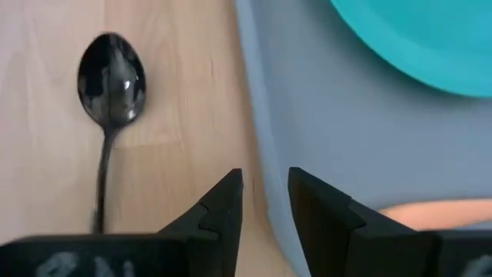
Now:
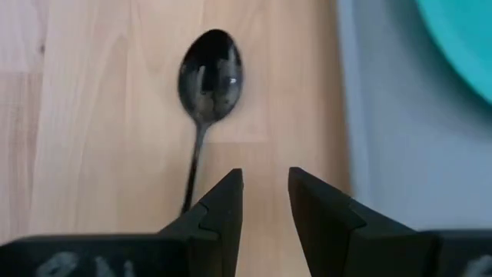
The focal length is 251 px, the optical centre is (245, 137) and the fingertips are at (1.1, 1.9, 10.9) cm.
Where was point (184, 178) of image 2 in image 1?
[93, 187]
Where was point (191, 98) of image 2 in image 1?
[92, 105]
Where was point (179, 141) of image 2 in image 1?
[87, 150]
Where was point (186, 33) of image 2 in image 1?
[87, 38]
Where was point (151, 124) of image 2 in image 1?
[57, 135]
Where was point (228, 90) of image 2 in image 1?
[125, 94]
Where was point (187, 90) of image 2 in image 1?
[85, 97]
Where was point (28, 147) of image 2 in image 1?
out of view
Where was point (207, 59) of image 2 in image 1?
[102, 64]
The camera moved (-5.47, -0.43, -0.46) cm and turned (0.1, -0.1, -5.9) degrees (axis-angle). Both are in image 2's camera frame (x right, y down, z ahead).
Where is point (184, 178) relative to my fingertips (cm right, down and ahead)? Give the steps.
In image 1: (93, 187)
Lens distortion: small
Without the rotation = (93, 187) rotated by (-0.1, 0.1, 5.9) degrees = (89, 172)
Shift in x = 89 - 184 = -95 px
Pixels from centre = 89 - 245 = -156 px
Depth = (focal length * move right - pixels from centre * move ahead) / shift = (251 * (-5.47) - (-156) * (-0.46)) / (-95) = (-1372.97 - 71.76) / (-95) = -1444.73 / (-95) = 15.2 cm
Right of the camera = (x - centre x) * depth / focal length = (184 - 245) * 15.2 / 251 = -3.7 cm
Down from the camera = (y - centre y) * depth / focal length = (178 - 137) * 15.2 / 251 = 2.5 cm
Offset = (right, down, depth) - fingertips = (-3.7, 2.5, 15.2) - (1.1, 1.9, 10.9) = (-4.8, 0.6, 4.3) cm
Is that point where the fingertips would close? no
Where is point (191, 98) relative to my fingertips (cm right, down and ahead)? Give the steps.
In image 1: (92, 105)
Lens distortion: small
Without the rotation = (92, 105) rotated by (-0.1, 0.1, 5.9) degrees = (97, 90)
Shift in x = 97 - 191 = -94 px
Pixels from centre = 97 - 245 = -148 px
Depth = (focal length * move right - pixels from centre * move ahead) / shift = (251 * (-5.47) - (-148) * (-0.46)) / (-94) = (-1372.97 - 68.08) / (-94) = -1441.05 / (-94) = 15.3 cm
Right of the camera = (x - centre x) * depth / focal length = (191 - 245) * 15.3 / 251 = -3.3 cm
Down from the camera = (y - centre y) * depth / focal length = (98 - 137) * 15.3 / 251 = -2.4 cm
Offset = (right, down, depth) - fingertips = (-3.3, -2.4, 15.3) - (1.1, 1.9, 10.9) = (-4.4, -4.3, 4.4) cm
Is that point where the fingertips would close? no
